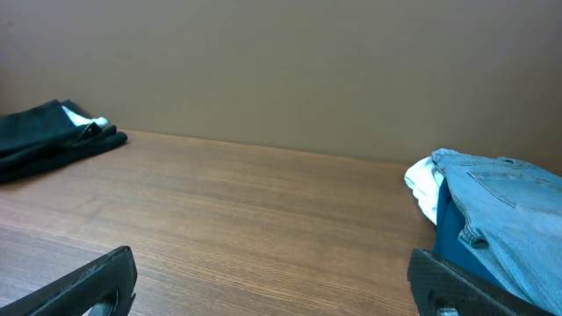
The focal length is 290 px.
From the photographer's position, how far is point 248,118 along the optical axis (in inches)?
25.24

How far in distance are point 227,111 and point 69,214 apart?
0.356 m

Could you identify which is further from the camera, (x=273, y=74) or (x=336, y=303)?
(x=273, y=74)

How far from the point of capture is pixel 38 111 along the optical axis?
678mm

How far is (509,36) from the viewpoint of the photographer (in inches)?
17.93

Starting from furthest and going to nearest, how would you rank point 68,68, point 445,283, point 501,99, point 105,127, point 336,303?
point 68,68 → point 105,127 → point 501,99 → point 336,303 → point 445,283

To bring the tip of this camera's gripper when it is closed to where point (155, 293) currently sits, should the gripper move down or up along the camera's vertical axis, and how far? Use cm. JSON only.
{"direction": "down", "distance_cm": 10.9}

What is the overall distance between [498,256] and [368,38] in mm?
389

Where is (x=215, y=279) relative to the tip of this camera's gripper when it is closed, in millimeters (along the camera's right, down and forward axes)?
(-70, 102, 221)

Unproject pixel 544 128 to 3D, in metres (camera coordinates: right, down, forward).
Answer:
(0.473, -0.050, 0.501)

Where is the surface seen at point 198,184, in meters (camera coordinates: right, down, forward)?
(-0.140, 0.049, 0.497)

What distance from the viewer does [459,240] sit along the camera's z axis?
1.052ft

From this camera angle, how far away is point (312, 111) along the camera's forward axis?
0.594 m

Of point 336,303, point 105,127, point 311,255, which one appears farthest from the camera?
point 105,127

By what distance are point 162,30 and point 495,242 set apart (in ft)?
2.188

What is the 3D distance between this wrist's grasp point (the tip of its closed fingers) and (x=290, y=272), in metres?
0.253

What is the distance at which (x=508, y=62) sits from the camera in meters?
0.471

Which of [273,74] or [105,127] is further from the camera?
[105,127]

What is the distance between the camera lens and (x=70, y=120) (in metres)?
0.664

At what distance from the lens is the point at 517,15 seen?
44.2cm

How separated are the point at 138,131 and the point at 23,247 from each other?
417 mm

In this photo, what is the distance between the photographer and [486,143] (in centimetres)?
53.6

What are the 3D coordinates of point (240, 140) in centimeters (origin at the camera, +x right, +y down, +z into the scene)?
(-9.0, -4.0, 67.3)

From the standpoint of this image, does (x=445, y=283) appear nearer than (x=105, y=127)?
Yes

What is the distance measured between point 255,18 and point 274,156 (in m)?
0.273

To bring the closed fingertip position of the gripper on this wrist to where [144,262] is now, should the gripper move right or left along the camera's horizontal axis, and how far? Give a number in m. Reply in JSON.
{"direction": "left", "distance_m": 0.159}

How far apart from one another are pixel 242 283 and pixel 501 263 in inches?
10.44
